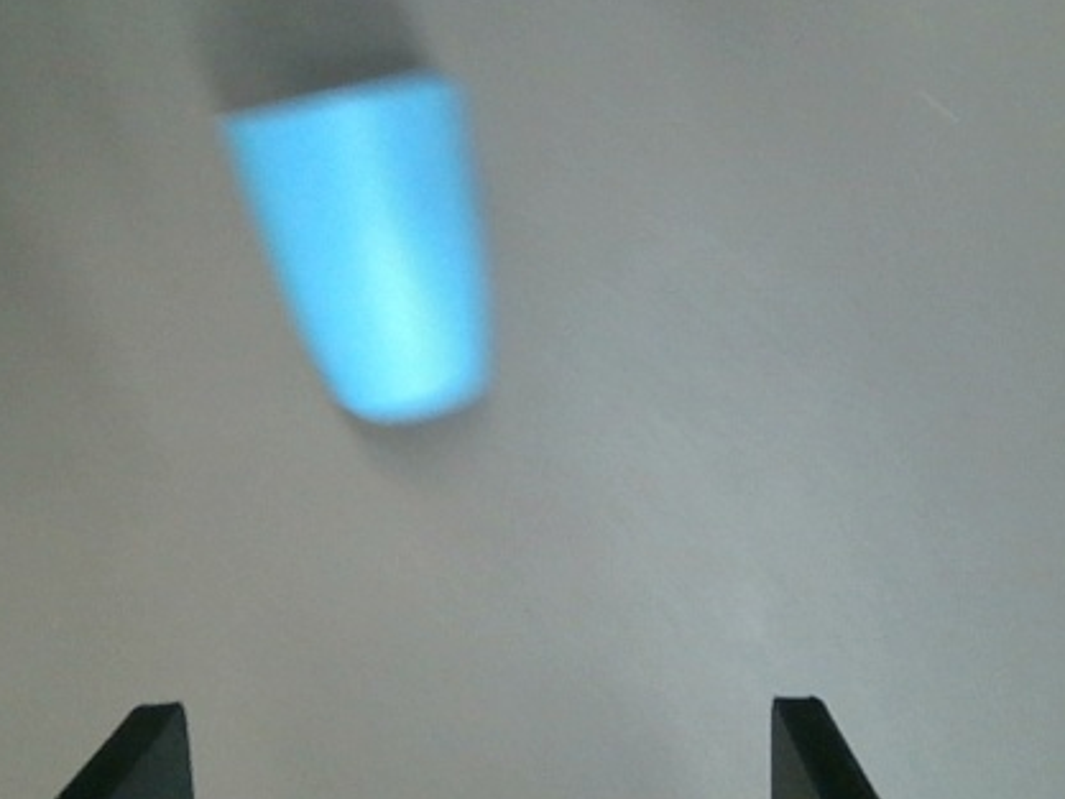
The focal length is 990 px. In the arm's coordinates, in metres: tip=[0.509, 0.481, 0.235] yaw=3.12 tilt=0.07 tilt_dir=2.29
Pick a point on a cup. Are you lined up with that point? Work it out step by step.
Cup: pixel (366, 251)
Where the gripper would land: (486, 412)
Offset right in the image ~ -0.036 m
Offset up in the image ~ 0.067 m
Image right, in the arm's axes = (cos(yaw), sin(yaw)) = (cos(3.12), sin(3.12)) = (-1.000, 0.022)
Image up, in the arm's axes = (-sin(yaw), cos(yaw)) = (-0.022, -1.000)
Move = offset right * image right + offset up * image up = -0.036 * (-1.000, 0.022) + 0.067 * (-0.022, -1.000) = (0.035, -0.068) m
Goal = tip + move = (0.509, 0.481) + (0.035, -0.068) = (0.544, 0.413) m
Distance to move = sqrt(0.035**2 + (-0.068)**2) = 0.076 m
Lined up (within 0.02 m)? 0.076 >= 0.02, so no
